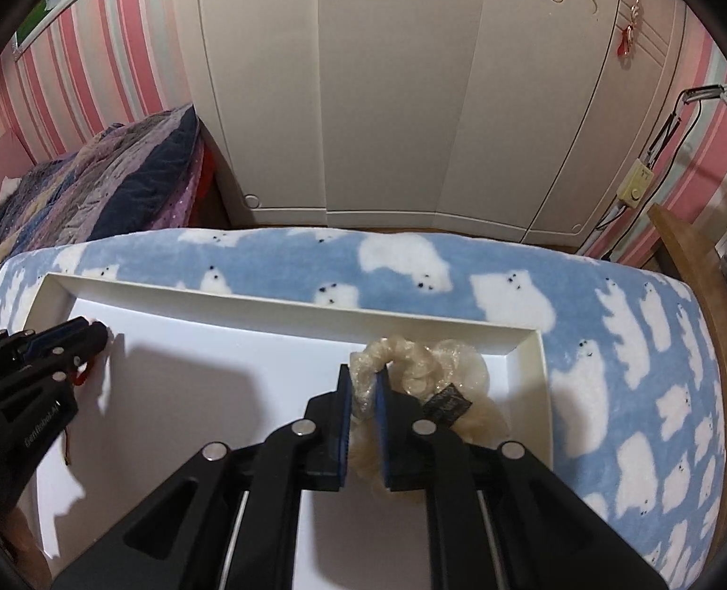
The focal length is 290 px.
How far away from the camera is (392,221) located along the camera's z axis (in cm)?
105.9

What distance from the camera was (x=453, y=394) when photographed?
111 millimetres

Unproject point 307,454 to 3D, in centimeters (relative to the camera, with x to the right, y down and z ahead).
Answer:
(-1.5, 4.3, 7.0)

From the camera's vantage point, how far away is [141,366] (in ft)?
0.421

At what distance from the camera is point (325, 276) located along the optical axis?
0.166 meters

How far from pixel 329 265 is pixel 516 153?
904mm

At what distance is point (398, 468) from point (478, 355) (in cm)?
8.1

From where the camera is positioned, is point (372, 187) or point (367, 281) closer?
point (367, 281)

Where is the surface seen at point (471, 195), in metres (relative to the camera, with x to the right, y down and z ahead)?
(0.384, -0.352, 0.938)

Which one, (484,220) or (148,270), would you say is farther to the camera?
(484,220)

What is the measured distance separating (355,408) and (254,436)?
0.053 meters

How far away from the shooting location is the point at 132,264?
0.531 feet

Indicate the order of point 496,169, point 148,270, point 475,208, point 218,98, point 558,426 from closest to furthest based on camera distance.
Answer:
point 558,426 → point 148,270 → point 218,98 → point 496,169 → point 475,208

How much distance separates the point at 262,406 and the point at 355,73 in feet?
2.601

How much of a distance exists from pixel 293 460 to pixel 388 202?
1001 millimetres

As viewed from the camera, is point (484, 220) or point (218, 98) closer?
point (218, 98)

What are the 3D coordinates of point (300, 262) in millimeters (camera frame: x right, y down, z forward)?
(-38, -19, 171)

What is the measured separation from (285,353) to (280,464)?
8.4cm

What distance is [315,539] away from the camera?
95mm

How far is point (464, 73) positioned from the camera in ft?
1.886

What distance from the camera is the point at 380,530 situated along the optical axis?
99mm

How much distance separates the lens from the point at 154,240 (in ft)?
0.572

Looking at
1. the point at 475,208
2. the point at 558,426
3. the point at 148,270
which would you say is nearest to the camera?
the point at 558,426
